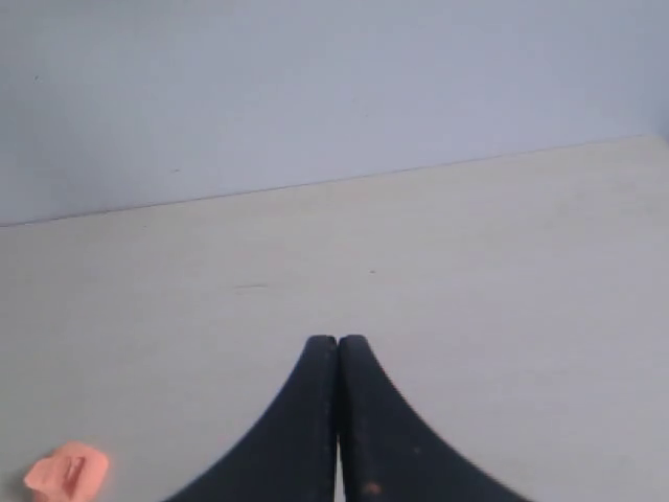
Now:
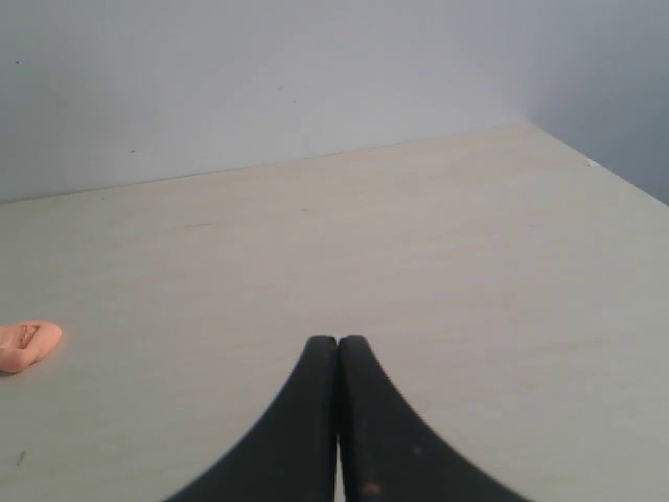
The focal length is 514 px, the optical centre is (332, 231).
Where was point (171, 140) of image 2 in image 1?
[218, 164]
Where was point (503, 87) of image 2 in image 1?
[620, 101]
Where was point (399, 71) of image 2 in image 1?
[493, 87]
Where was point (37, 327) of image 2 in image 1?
[82, 460]
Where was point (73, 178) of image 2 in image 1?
[112, 201]
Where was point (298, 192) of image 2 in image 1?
[362, 243]
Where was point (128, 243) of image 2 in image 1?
[175, 313]
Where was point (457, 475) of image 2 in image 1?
on the gripper
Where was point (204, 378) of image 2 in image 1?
out of view
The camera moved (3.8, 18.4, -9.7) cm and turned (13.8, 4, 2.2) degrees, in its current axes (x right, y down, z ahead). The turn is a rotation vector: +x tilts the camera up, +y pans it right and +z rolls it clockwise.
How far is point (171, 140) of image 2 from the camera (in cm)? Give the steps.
In image 1: (218, 164)
Lens distortion: small
With the camera's turn undone = (218, 164) rotated by (-13.8, -4, -2.2) degrees = (180, 294)
Shift in y = 294 - 140 = 154 px
Pixels from centre = 294 - 231 = 63 px
Depth = (focal length * move down - pixels from centre * move ahead) / shift = (514 * 18.4 - 63 * (-9.7)) / 154 = (9457.6 - (-611.1)) / 154 = 10068.7 / 154 = 65.4 cm
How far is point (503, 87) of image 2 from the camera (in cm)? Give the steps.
In image 1: (620, 101)
Lens distortion: small
With the camera's turn undone = (620, 101) rotated by (-13.8, -4, -2.2) degrees = (564, 220)
Shift in y = 220 - 87 = 133 px
Pixels from centre = 220 - 231 = -11 px
Depth = (focal length * move down - pixels from centre * move ahead) / shift = (514 * 18.4 - (-11) * (-9.7)) / 133 = (9457.6 - 106.7) / 133 = 9350.9 / 133 = 70.3 cm
